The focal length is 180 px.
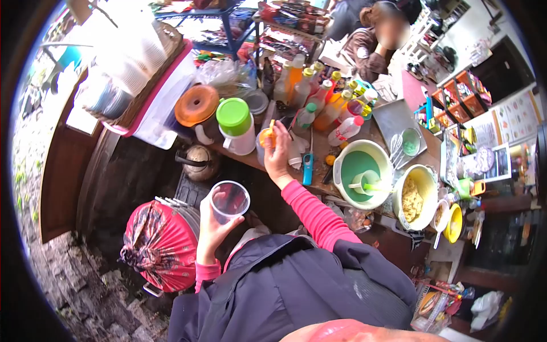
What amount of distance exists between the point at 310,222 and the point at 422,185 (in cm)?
69.6

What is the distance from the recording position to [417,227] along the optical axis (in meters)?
0.595

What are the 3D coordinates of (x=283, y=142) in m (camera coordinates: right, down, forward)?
(0.008, -0.061, 0.464)

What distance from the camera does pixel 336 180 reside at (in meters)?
0.600

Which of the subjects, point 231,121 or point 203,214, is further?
point 231,121

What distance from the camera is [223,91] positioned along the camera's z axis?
0.509 m

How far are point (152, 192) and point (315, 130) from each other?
3.694 ft

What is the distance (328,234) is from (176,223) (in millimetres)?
497

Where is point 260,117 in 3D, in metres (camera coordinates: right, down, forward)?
(-0.077, -0.177, 0.629)

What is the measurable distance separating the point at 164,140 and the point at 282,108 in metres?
0.506

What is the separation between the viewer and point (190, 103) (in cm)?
44.4

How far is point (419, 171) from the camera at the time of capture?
0.668 m

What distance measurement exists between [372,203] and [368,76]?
1.987 ft

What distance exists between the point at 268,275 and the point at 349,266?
4.86 inches

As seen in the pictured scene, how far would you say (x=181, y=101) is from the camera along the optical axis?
1.436 ft

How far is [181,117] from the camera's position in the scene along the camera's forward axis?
1.413ft

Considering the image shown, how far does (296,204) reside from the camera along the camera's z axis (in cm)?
44.9

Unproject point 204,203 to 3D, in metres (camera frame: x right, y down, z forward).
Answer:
(-0.178, 0.090, 0.378)

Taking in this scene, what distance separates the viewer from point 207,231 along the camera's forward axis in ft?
1.151
